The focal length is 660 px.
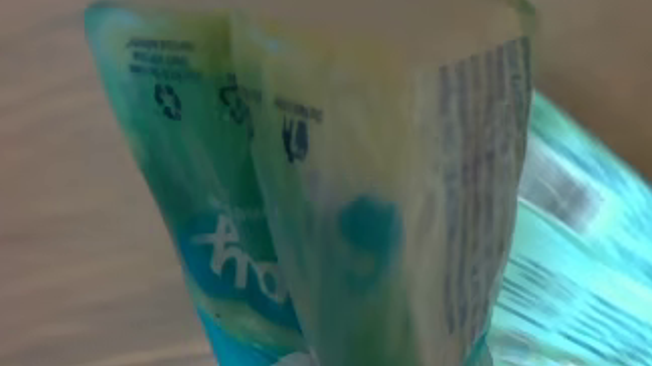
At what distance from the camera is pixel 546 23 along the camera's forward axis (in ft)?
0.574

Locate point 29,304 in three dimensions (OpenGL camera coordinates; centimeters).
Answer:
(-8.7, -3.6, -20.5)

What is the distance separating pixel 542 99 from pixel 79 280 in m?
0.145

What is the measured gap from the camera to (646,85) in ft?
0.590

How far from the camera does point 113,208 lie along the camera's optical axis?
195 mm

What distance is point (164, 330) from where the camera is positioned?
0.682 ft

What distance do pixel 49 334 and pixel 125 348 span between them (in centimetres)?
2.3

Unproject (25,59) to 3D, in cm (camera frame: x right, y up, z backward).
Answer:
(-7.8, 3.3, -18.1)

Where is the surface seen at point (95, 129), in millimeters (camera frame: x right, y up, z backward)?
(-62, 15, -187)

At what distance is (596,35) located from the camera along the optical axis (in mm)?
176

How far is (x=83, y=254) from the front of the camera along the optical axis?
0.655ft

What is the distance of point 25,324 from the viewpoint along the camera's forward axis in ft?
0.680

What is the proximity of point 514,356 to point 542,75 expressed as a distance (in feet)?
0.273

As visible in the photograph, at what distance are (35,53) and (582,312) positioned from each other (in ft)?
0.544

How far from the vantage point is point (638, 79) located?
18.0cm

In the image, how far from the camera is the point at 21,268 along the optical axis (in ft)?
0.660
